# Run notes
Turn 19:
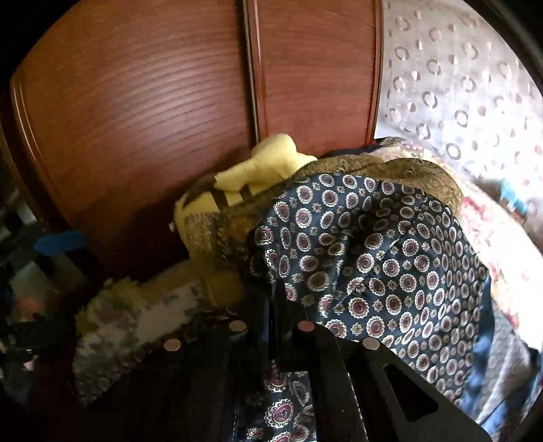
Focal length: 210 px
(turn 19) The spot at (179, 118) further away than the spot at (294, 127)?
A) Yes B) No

B

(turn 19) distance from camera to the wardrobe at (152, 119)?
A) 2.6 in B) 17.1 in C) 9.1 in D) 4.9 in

B

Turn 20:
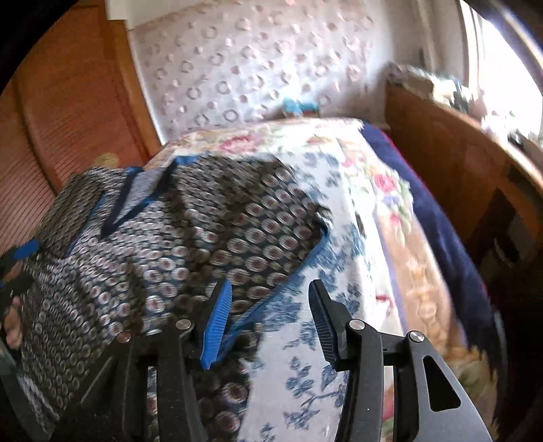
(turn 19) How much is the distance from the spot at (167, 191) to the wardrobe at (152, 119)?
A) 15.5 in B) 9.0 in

B

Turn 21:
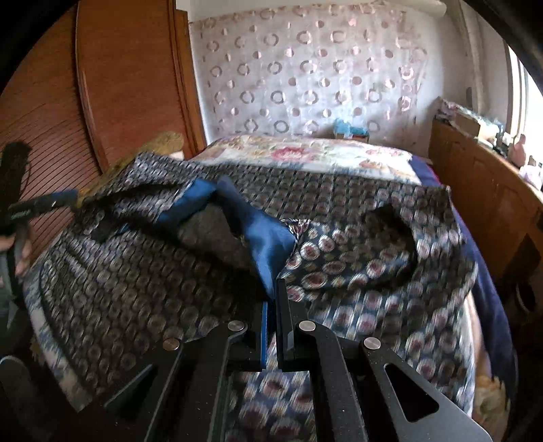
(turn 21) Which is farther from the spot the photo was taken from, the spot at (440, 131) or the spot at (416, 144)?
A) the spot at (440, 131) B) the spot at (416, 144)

B

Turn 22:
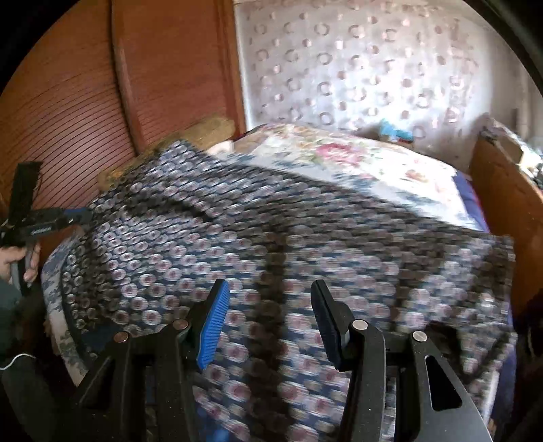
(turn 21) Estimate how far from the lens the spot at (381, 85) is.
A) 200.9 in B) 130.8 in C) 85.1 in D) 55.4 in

D

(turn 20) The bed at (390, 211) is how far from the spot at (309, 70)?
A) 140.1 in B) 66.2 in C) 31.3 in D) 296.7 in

B

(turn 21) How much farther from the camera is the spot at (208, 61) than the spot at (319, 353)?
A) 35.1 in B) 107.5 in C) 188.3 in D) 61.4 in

D

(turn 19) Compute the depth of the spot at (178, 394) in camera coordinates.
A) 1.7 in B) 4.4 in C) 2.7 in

A

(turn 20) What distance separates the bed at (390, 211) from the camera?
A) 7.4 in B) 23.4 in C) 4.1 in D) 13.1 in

B

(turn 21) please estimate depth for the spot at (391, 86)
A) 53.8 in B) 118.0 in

A

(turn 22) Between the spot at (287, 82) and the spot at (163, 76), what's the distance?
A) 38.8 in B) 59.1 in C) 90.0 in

B

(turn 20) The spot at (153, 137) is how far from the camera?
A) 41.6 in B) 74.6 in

B

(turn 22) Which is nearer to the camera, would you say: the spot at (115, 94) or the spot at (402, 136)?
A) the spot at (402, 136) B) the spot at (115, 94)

B

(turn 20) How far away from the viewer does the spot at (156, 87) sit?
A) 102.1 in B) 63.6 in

B

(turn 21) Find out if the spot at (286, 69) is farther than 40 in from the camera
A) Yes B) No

A

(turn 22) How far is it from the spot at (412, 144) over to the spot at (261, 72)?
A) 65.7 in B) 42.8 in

A

